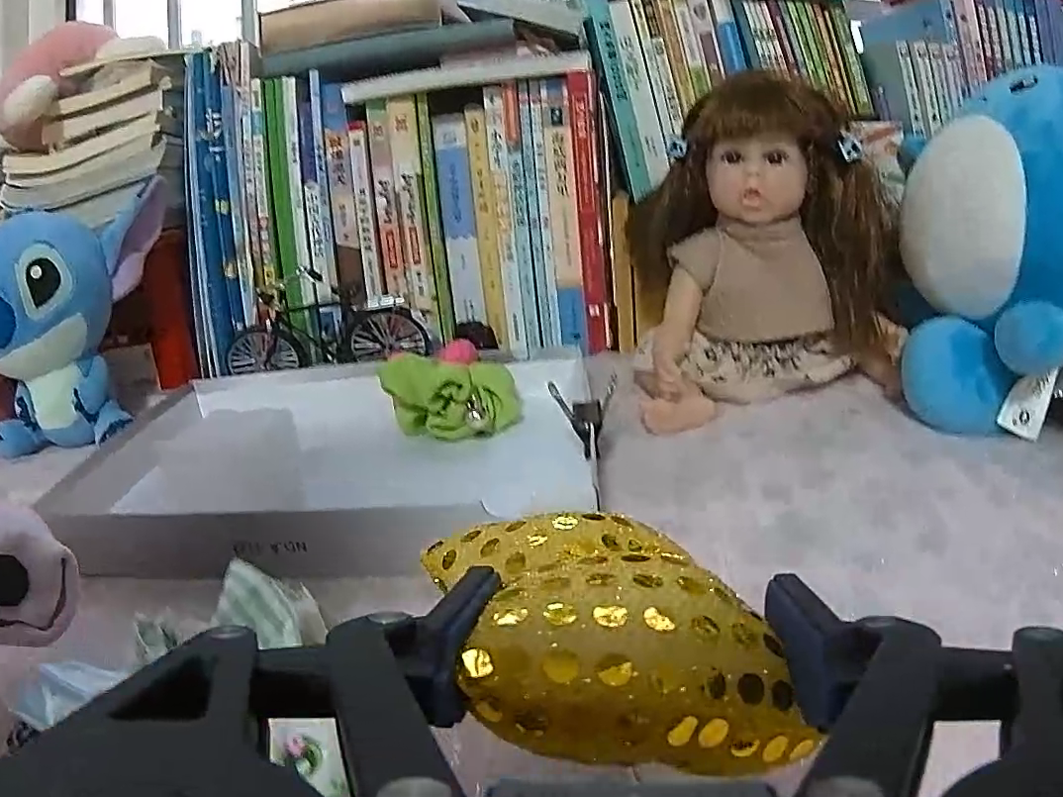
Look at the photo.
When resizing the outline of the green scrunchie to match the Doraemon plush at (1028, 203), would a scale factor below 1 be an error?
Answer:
yes
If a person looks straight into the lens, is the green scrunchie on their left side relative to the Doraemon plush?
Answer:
no
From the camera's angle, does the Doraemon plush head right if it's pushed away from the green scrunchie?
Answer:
yes
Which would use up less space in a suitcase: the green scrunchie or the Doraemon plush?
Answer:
the green scrunchie
